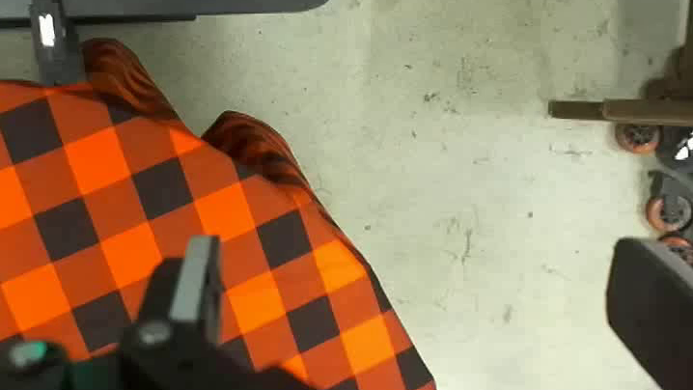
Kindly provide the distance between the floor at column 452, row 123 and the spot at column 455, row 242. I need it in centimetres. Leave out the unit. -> 25.5
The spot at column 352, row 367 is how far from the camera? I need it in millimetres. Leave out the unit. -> 631
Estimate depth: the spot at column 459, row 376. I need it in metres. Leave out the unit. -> 1.582
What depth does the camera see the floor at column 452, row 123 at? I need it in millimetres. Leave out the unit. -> 1496
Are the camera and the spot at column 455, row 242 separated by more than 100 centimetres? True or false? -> true
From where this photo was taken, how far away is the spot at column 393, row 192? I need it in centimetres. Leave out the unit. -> 147.5
